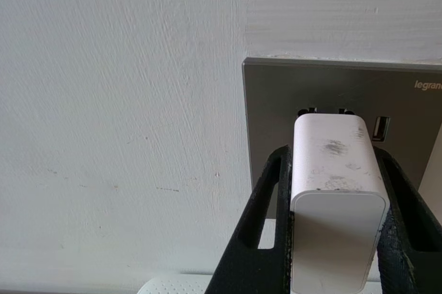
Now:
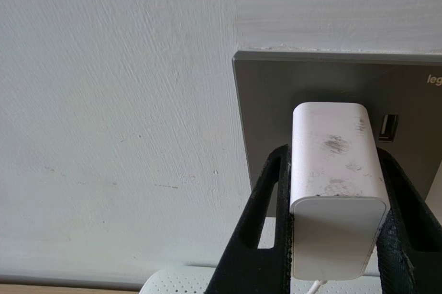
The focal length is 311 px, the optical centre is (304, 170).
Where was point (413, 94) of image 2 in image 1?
[402, 98]
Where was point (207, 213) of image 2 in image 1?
[206, 217]
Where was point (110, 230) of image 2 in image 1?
[106, 236]
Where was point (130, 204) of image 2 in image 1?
[130, 207]
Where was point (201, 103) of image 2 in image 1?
[208, 106]
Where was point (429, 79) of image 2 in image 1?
[416, 85]
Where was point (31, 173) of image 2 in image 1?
[33, 176]
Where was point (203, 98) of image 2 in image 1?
[210, 101]
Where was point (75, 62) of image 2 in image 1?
[92, 66]
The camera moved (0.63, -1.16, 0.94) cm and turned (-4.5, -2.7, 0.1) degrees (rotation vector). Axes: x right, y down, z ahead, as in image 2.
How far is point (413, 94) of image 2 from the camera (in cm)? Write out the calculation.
Match in image 1: (402, 98)
Lens distortion: small
Without the rotation = (402, 98) rotated by (4.5, 2.7, -0.1) degrees = (421, 70)
Parallax in y = 70 - 94 = -24 px
Pixels from centre = 70 - 170 = -100 px
Depth = (focal length * move down - pixels from centre * move ahead) / parallax = (311 * (-1.16) - (-100) * 0.94) / (-24) = (-360.76 - (-94)) / (-24) = -266.76 / (-24) = 11.1 cm
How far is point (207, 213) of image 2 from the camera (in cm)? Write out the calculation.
Match in image 1: (206, 217)
Lens distortion: small
Without the rotation = (206, 217) rotated by (4.5, 2.7, -0.1) degrees = (223, 192)
Parallax in y = 192 - 213 = -21 px
Pixels from centre = 192 - 170 = 22 px
Depth = (focal length * move down - pixels from centre * move ahead) / parallax = (311 * (-1.16) - 22 * 0.94) / (-21) = (-360.76 - 20.68) / (-21) = -381.44 / (-21) = 18.2 cm
